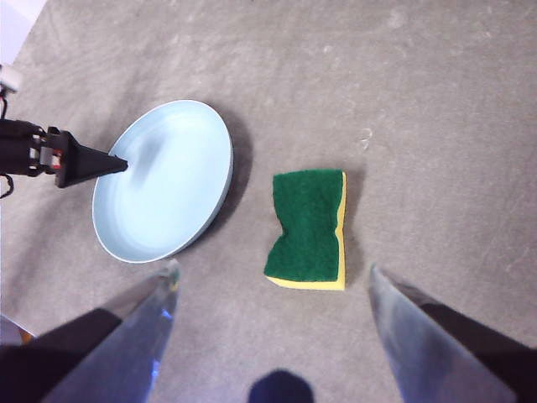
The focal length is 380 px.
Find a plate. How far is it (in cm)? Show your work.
Location: (153, 207)
Opposite edges: (128, 261), (199, 102)
Span in pixels = √((199 - 128)² + (261 - 102)²) = 174 px
Physical span ≈ 19.7 cm
Distance from the camera = focal length · physical span / span in pixels = 380 · 19.7 / 174 = 43.0 cm
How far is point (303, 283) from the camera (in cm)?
29.8
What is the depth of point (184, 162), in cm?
45.2
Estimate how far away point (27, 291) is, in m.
0.51
